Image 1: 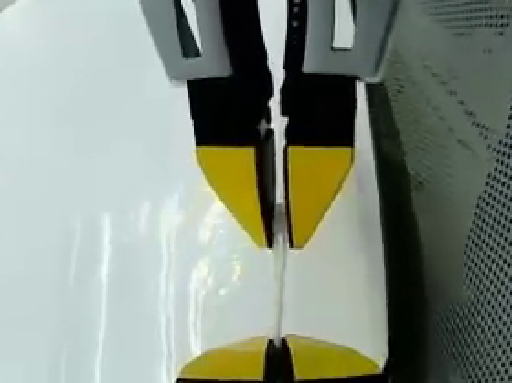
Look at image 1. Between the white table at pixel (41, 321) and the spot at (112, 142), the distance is 6.7 in.
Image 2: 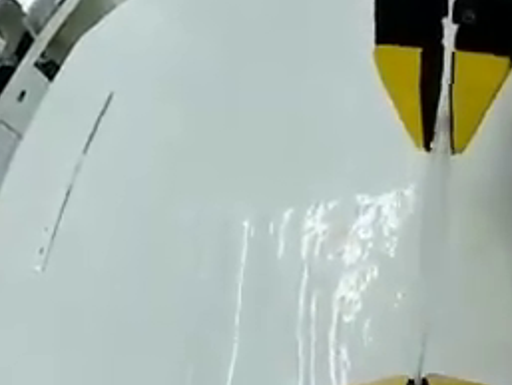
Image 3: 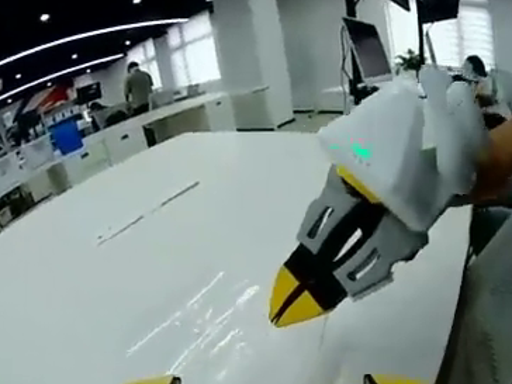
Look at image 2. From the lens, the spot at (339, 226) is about 9.9 in away.
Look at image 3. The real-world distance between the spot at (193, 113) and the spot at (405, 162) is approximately 127.6 in.
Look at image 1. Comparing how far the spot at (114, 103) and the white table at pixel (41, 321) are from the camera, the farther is the spot at (114, 103).
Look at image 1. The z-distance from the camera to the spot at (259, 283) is 8.6 in.
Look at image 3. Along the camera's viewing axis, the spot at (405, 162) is 4.8 in out.
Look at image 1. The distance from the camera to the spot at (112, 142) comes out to 13.0 in.
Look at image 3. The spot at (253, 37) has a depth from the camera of 159.3 in.
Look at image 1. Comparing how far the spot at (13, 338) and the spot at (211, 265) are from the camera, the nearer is the spot at (211, 265).
